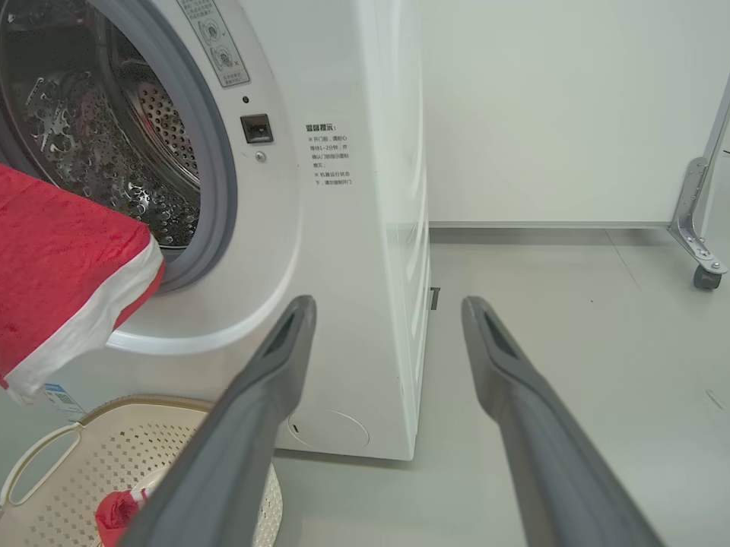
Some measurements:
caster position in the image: (707, 279)
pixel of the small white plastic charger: Can't see any small white plastic charger.
